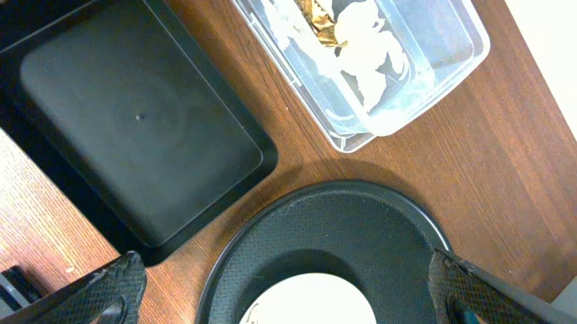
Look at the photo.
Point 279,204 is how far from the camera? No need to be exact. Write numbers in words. thirty-five centimetres
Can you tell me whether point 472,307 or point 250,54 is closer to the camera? point 472,307
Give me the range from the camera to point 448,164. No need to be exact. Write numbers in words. forty-three centimetres
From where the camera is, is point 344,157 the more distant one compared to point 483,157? no
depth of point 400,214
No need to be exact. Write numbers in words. forty centimetres
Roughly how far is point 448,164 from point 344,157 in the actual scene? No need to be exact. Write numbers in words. seventeen centimetres
